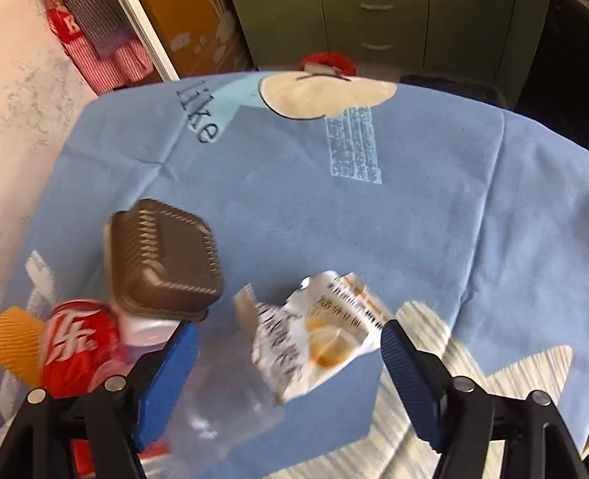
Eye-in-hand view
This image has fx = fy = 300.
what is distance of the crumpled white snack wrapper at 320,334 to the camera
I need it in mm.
127

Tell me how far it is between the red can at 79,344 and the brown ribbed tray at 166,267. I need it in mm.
68

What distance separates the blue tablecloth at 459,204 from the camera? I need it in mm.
181

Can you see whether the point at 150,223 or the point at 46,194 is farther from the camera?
point at 46,194

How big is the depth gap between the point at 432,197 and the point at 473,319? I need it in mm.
37

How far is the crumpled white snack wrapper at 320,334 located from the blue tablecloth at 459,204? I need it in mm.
133

